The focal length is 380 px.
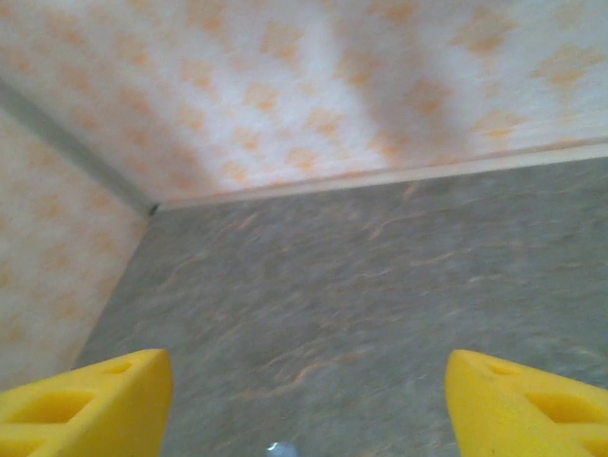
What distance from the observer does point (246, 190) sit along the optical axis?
2.327 ft

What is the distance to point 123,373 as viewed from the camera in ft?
0.25

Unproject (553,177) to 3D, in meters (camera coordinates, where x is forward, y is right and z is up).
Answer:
(0.428, 0.286, 0.058)

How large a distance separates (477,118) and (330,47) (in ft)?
0.66

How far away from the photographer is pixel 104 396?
0.07 metres

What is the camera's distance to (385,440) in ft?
1.18

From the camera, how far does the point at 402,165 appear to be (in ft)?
1.84

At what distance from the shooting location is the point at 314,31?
1.404 feet

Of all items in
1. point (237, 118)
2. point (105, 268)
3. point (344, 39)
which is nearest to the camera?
point (344, 39)

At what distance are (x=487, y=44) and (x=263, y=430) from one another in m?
0.48

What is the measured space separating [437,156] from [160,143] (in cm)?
47.0

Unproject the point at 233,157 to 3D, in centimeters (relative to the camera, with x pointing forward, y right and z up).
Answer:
(65.4, -12.0, 12.2)

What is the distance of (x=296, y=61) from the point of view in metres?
0.47

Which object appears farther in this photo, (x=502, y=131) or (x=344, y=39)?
(x=502, y=131)

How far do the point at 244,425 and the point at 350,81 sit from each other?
0.43m

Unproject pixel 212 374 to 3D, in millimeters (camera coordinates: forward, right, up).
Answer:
(500, -120, -191)

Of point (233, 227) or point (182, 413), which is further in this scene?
point (233, 227)

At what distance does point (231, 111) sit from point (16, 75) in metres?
0.38

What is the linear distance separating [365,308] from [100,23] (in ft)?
1.65

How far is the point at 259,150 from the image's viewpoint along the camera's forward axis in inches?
24.49

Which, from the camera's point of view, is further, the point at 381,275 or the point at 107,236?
the point at 107,236

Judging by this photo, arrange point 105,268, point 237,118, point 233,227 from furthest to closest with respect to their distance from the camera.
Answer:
point 105,268
point 233,227
point 237,118

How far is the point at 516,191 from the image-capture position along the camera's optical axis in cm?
44.1
